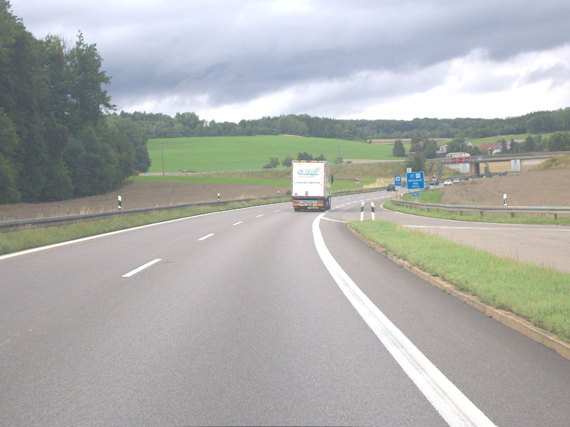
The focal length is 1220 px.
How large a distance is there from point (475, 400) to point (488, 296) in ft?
24.8

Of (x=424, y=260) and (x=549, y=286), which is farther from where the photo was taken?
(x=424, y=260)

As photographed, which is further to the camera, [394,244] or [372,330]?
[394,244]

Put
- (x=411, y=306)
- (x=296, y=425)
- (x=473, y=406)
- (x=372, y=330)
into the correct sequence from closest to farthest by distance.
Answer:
(x=296, y=425) < (x=473, y=406) < (x=372, y=330) < (x=411, y=306)

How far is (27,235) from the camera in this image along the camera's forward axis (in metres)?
33.0

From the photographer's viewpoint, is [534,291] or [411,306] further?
[411,306]

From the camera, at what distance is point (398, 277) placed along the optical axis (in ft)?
73.6

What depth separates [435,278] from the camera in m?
21.8

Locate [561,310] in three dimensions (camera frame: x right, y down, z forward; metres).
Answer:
(2.89, 1.01, 12.79)

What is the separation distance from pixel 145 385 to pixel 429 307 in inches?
300

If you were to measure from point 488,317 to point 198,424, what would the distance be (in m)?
7.65

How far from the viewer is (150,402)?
8.92 metres

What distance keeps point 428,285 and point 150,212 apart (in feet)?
127

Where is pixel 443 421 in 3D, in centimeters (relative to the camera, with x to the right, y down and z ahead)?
(108, 141, 831)

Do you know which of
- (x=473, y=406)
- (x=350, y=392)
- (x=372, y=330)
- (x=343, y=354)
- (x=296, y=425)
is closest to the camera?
(x=296, y=425)

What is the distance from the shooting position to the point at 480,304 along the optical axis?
54.2 ft

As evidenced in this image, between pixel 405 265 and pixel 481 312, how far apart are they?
10.1 m

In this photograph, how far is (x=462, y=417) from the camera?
8507 mm

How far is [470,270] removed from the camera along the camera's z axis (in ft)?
66.4

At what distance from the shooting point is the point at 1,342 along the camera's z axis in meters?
12.4

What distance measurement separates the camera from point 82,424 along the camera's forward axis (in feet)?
26.5

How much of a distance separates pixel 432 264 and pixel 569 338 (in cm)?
1111

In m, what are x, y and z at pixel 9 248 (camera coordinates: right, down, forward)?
(-6.80, 0.85, 30.08)
